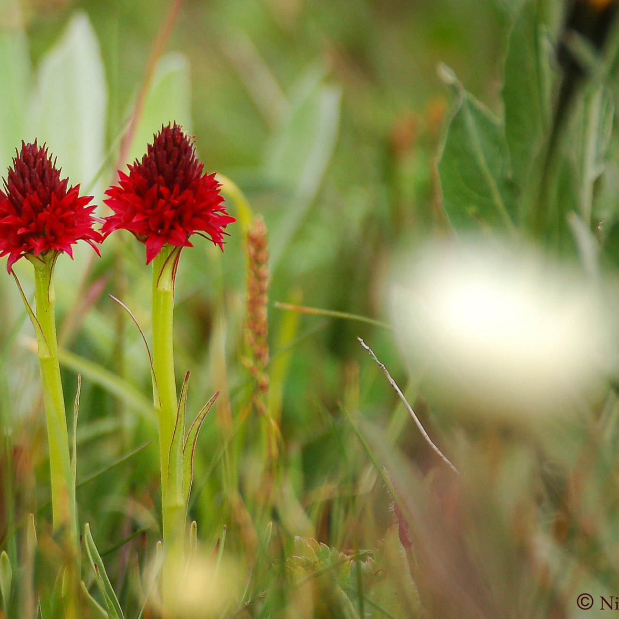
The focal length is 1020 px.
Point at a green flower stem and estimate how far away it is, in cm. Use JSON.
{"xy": [166, 399], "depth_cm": 17.5}
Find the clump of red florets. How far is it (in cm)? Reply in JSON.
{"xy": [168, 196], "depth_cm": 16.4}
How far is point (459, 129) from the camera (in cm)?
22.7
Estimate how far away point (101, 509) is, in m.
0.245
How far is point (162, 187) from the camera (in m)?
0.164
